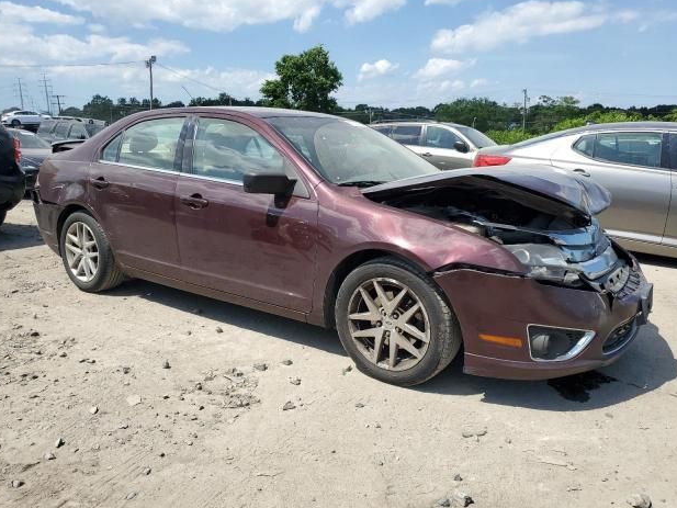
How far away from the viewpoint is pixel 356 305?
3.62 metres

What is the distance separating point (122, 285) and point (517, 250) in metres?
3.81

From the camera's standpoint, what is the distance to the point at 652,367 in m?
3.85

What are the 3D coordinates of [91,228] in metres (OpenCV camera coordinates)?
(-2.13, -0.22, 5.01)

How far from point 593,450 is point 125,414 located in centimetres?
247

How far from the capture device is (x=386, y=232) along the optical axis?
11.3 ft

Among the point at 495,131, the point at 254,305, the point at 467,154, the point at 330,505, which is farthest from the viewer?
the point at 495,131

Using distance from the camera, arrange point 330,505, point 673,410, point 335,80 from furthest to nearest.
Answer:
1. point 335,80
2. point 673,410
3. point 330,505

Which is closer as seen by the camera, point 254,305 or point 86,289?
point 254,305

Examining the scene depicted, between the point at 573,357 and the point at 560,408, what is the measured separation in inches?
14.0

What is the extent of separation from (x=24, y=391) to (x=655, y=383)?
386cm

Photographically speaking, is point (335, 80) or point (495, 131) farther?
point (335, 80)

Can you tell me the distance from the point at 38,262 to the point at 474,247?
17.0 feet

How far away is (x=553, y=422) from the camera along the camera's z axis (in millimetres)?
3156

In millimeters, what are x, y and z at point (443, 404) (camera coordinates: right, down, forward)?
(609, 869, 3351)

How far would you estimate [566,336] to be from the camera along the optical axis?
3.18 m

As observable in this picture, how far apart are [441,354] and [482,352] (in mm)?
230

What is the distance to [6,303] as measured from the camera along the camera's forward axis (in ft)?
16.4

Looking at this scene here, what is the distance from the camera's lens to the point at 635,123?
6693mm

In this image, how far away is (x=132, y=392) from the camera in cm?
346

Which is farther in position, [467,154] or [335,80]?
[335,80]

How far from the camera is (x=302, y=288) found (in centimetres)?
382

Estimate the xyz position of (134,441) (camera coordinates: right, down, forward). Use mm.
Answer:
(-1034, 950, 2936)
